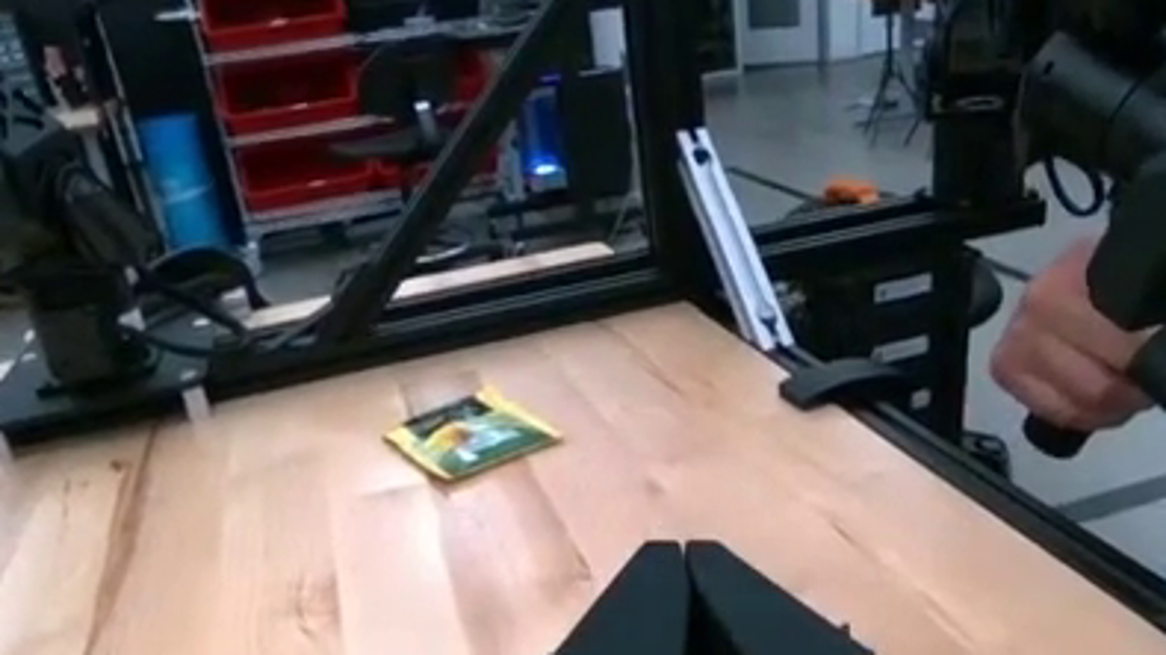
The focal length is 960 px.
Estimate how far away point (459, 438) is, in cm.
47.0
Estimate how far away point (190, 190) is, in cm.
386.0
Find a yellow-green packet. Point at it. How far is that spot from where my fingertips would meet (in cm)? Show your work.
Where the fingertips would meet: pixel (687, 591), depth ≈ 11.0 cm
Yellow-green packet: pixel (476, 432), depth ≈ 47.1 cm
Ahead = object depth − fingertip depth = 47.1 − 11.0 = 36.1 cm
Right of the fingertips ≈ -7.0 cm
Down from the fingertips ≈ -1.5 cm
Straight-line distance = √(ahead² + right² + down²) = √(36.1² + (-7.0)² + (-1.5)²) = 36.8 cm
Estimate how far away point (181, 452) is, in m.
0.500
